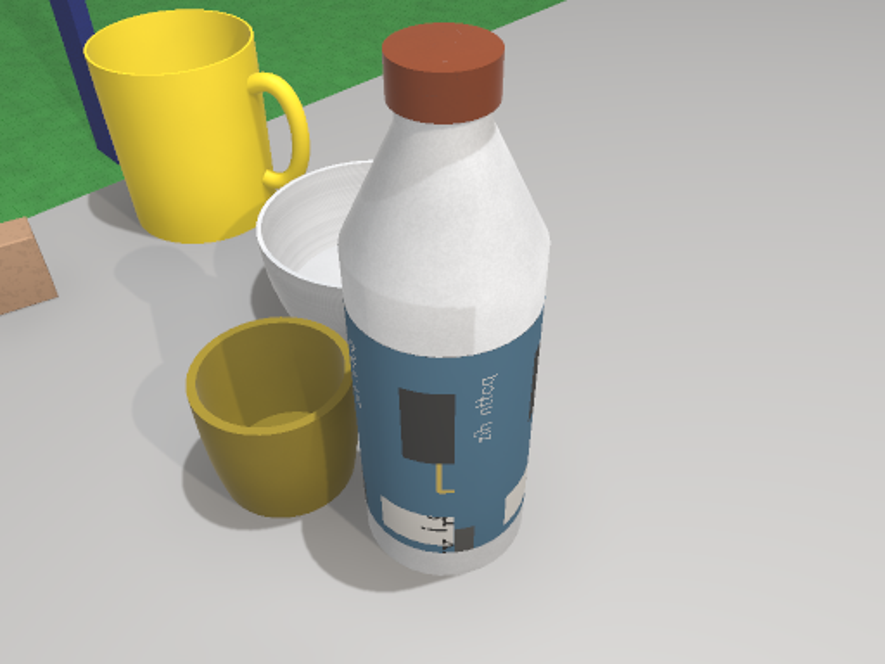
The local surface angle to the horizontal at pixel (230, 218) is 88 degrees.
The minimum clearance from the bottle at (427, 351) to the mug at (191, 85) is 18 cm.
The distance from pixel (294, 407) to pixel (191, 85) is 17 cm.
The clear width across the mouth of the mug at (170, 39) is 8 cm.
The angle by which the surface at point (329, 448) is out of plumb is 2 degrees.
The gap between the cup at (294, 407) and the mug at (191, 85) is 14 cm.
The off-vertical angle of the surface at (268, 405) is 8 degrees.
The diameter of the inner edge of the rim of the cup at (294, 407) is 6 cm.
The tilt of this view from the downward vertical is 48 degrees.
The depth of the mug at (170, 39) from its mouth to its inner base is 9 cm.
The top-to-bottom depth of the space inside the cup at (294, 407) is 5 cm.
